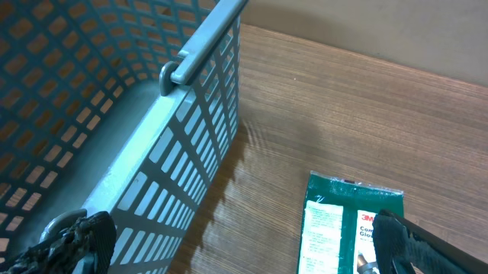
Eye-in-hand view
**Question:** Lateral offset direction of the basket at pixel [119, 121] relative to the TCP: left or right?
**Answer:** left

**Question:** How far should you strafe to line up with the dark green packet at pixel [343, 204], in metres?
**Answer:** right: 0.146 metres

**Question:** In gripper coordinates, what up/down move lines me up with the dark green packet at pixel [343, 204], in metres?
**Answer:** down: 0.177 metres

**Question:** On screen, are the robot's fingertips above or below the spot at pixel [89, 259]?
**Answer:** above

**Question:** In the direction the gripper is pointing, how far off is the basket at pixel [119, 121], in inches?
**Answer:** approximately 13.5 inches

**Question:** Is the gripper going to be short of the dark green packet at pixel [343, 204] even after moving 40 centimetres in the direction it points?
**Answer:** no

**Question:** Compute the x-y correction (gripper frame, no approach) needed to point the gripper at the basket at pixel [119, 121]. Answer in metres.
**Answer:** left: 0.228 metres; down: 0.098 metres

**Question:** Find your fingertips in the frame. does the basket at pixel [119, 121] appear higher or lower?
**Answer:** higher

